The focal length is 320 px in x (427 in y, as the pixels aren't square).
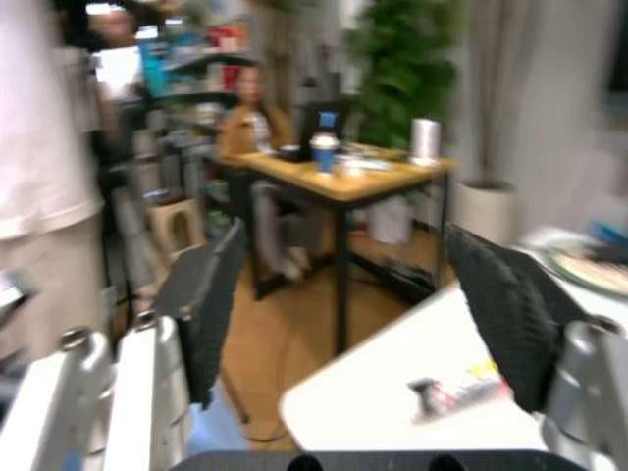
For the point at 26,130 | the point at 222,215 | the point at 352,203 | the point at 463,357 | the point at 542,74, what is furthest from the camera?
the point at 222,215

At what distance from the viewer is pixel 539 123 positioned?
2222 millimetres

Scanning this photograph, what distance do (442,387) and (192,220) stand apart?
2507mm

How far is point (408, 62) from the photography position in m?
2.469

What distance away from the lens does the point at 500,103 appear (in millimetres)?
2349

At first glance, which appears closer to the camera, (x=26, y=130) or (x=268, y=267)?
(x=26, y=130)

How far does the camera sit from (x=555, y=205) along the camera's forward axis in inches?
86.71

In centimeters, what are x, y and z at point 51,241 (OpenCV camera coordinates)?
(-56.0, 1.0, 67.7)

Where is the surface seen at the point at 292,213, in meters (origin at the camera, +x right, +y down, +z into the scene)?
(-0.133, -0.123, 2.298)

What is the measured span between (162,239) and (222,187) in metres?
0.624

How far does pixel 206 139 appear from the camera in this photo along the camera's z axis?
324.5 centimetres

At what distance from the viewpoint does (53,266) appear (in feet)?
2.240

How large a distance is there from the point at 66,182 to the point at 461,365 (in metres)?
0.812

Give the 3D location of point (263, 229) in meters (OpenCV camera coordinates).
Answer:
(-0.313, -0.035, 2.082)

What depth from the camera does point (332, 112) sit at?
5.592 ft

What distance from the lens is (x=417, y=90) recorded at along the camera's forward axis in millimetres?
2443

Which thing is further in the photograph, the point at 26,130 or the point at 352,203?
the point at 352,203

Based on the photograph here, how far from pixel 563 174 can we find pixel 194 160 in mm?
2893

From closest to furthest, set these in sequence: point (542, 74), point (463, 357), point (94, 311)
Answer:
point (463, 357)
point (94, 311)
point (542, 74)

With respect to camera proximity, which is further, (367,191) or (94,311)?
(367,191)

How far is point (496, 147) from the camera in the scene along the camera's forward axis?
93.94 inches

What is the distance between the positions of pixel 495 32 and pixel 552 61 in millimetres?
395

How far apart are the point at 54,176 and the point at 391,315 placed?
1.748 metres
